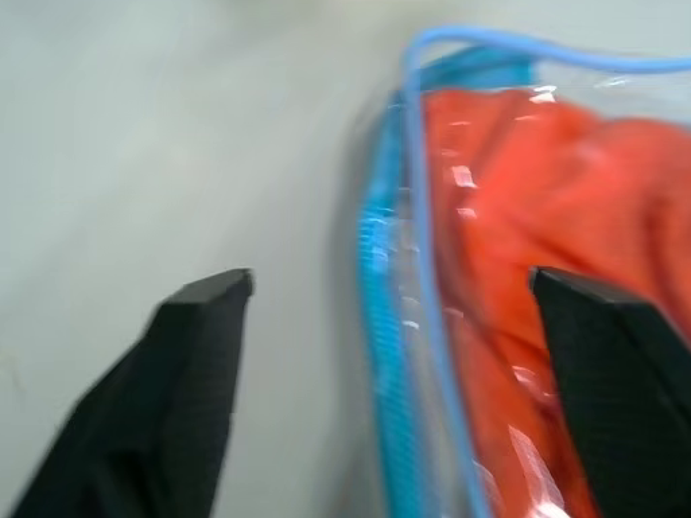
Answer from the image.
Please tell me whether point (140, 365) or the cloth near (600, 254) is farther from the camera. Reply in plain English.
Of point (140, 365) and the cloth near (600, 254), the one sitting further away is the cloth near (600, 254).

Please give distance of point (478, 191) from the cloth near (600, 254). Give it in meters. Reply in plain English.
Straight-line distance, point (478, 191) to the cloth near (600, 254): 0.044 m.

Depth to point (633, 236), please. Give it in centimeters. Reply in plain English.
Looking through the camera, point (633, 236) is about 17.7 cm away.

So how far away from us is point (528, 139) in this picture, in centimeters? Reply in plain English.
The camera is separated from point (528, 139) by 19.0 cm.

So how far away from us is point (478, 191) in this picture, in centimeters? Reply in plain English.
Point (478, 191) has a depth from the camera of 17.3 cm.

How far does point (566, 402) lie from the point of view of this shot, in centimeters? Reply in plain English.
Point (566, 402) appears at a camera distance of 8.7 cm.

